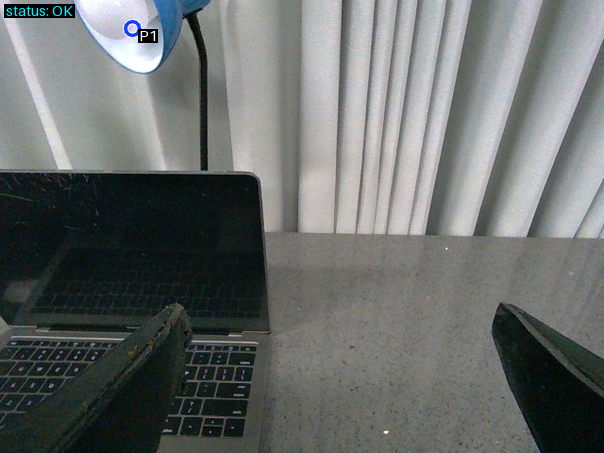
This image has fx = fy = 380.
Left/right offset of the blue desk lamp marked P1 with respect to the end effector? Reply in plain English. Just about 16.7 cm left.
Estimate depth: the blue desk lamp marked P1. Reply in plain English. It's roughly 34.5 cm from the lens.
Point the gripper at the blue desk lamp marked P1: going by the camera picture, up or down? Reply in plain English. It has to go up to point at the blue desk lamp marked P1.
